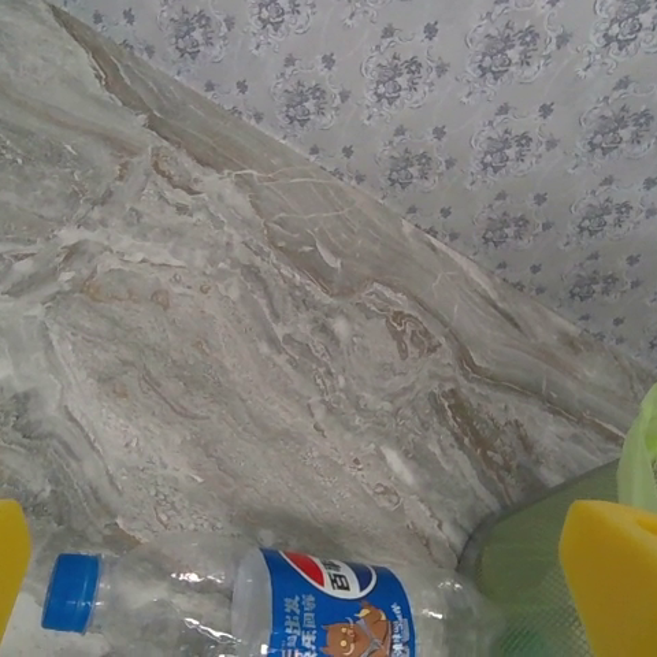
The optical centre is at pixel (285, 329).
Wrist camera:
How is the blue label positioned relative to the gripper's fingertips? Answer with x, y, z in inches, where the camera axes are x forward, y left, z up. (6.2, -0.9, -3.8)
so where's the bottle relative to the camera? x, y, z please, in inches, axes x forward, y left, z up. (11.0, 2.1, -5.5)
